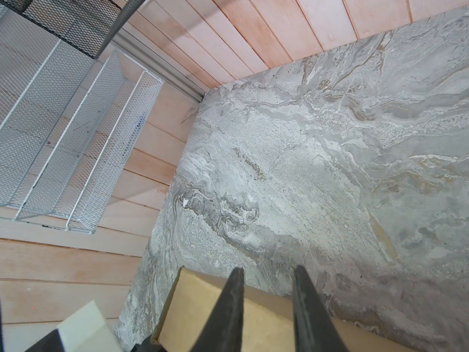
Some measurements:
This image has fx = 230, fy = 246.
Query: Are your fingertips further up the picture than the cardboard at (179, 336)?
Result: Yes
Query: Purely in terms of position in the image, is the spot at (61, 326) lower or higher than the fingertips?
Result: Lower
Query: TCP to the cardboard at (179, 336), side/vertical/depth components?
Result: Left: 6.3 centimetres, down: 10.5 centimetres and forward: 3.1 centimetres
